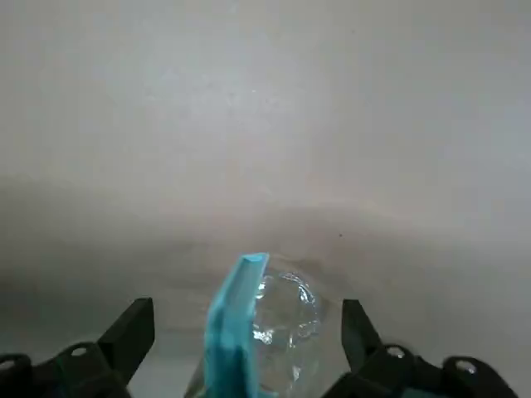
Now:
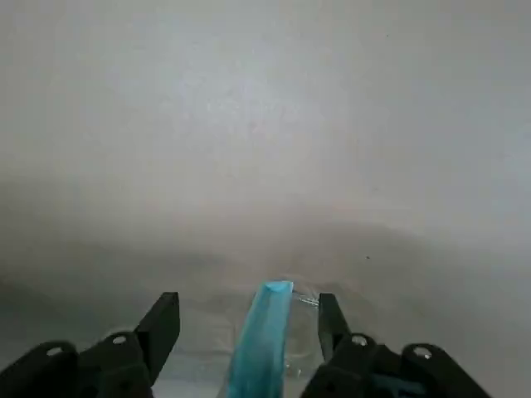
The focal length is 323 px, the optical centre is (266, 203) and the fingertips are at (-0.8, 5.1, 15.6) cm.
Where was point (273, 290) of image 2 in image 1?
[249, 261]
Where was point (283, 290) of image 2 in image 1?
[259, 261]
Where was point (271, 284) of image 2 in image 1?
[248, 256]
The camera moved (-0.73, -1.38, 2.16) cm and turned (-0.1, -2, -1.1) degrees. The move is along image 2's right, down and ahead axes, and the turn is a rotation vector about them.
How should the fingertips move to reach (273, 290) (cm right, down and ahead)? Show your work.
Same point in image 1: (249, 261)
Lens distortion: small
Corrected for the turn = (249, 261) rotated by (0.1, 2, 1.1) degrees = (259, 260)
Shift in y = 260 − 290 = -30 px
Pixels from centre = 260 − 203 = 57 px
Depth = (focal length × move down − pixels from centre × move ahead) ÷ shift = (323 × (-1.38) − 57 × 2.16) ÷ (-30) = (-445.74 − 123.12) ÷ (-30) = -568.86 ÷ (-30) = 19.0 cm
Right of the camera = (x − centre x) × depth ÷ focal length = (273 − 266) × 19.0 ÷ 323 = 0.4 cm
Down from the camera = (y − centre y) × depth ÷ focal length = (290 − 203) × 19.0 ÷ 323 = 5.1 cm
From the fingertips = (right, down, depth) − fingertips = (0.4, 5.1, 19.0) − (-0.8, 5.1, 15.6) = (1.2, 0.0, 3.4) cm
Is that point where the fingertips would close? no
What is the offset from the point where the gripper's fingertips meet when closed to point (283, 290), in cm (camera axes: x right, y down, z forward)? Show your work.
Same point in image 1: (259, 261)
Lens distortion: small
Corrected for the turn = (259, 261) rotated by (0.1, 2, 1.1) degrees = (269, 260)
Shift in y = 260 − 290 = -30 px
Pixels from centre = 260 − 203 = 57 px
Depth = (focal length × move down − pixels from centre × move ahead) ÷ shift = (323 × (-1.38) − 57 × 2.16) ÷ (-30) = (-445.74 − 123.12) ÷ (-30) = -568.86 ÷ (-30) = 19.0 cm
Right of the camera = (x − centre x) × depth ÷ focal length = (283 − 266) × 19.0 ÷ 323 = 1.0 cm
Down from the camera = (y − centre y) × depth ÷ focal length = (290 − 203) × 19.0 ÷ 323 = 5.1 cm
From the fingertips = (right, down, depth) − fingertips = (1.0, 5.1, 19.0) − (-0.8, 5.1, 15.6) = (1.8, 0.0, 3.4) cm
Is that point where the fingertips would close? no
